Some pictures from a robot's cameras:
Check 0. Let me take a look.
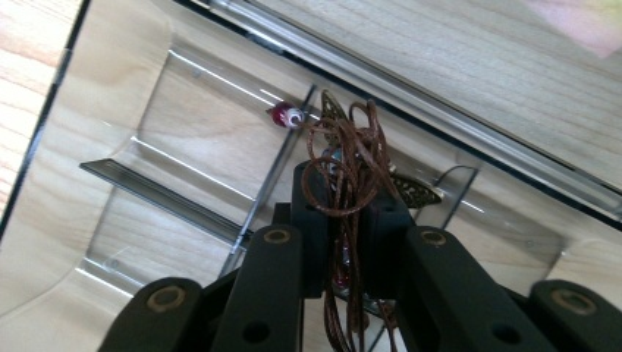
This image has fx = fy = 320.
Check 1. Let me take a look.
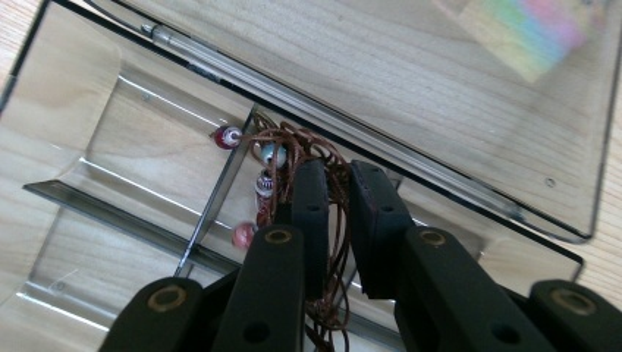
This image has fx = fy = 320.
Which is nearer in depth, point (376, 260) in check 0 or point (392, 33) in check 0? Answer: point (376, 260) in check 0
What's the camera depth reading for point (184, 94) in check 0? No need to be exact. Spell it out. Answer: thirteen centimetres
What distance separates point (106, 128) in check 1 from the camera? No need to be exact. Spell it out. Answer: thirteen centimetres
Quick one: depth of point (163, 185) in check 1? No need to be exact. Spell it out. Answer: fourteen centimetres
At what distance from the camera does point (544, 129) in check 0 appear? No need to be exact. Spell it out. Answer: twelve centimetres
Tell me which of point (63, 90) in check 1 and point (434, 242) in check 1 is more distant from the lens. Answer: point (63, 90) in check 1
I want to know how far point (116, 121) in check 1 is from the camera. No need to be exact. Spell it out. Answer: thirteen centimetres
